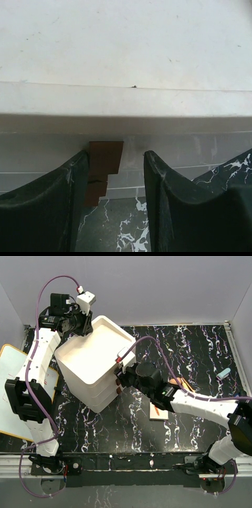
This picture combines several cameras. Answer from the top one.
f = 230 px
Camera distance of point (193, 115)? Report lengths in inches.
~4.4 in.

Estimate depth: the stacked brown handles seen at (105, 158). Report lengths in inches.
~5.7 in.

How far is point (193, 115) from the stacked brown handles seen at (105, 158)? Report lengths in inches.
~2.5 in.

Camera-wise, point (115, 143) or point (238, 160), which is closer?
Point (115, 143).

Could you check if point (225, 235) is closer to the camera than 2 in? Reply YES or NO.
YES.

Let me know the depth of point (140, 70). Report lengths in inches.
~5.5 in.

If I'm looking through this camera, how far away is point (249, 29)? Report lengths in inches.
~6.6 in.

